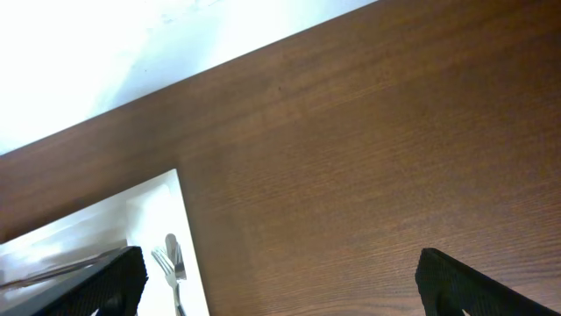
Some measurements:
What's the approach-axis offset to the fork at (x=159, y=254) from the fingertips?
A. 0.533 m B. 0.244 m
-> B
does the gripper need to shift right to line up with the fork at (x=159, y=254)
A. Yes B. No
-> B
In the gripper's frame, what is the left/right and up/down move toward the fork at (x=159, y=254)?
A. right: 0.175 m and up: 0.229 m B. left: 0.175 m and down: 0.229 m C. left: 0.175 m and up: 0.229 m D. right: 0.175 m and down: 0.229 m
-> B
